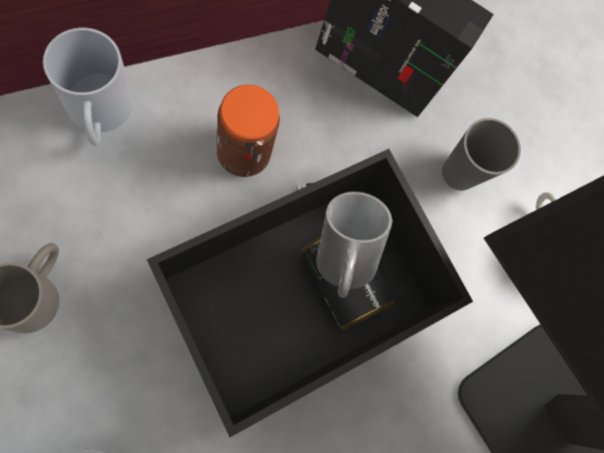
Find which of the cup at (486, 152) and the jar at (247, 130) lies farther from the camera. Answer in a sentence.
From the camera's viewpoint, the farther of the cup at (486, 152) and the jar at (247, 130) is the cup.

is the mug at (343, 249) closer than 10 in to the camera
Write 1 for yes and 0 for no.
0

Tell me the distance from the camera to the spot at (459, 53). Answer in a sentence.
The image puts the spot at (459, 53) at a depth of 28.1 in.

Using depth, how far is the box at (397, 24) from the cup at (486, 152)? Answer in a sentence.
Taking depth into account, the box at (397, 24) and the cup at (486, 152) are 8.7 in apart.

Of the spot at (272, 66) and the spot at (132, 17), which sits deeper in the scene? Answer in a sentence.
Between the spot at (132, 17) and the spot at (272, 66), the one that lies farther from the camera is the spot at (132, 17).

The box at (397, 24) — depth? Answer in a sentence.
Relative to the camera, the box at (397, 24) sits at a depth of 28.9 in.

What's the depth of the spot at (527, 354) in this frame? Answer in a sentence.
The distance from the camera to the spot at (527, 354) is 32.3 in.

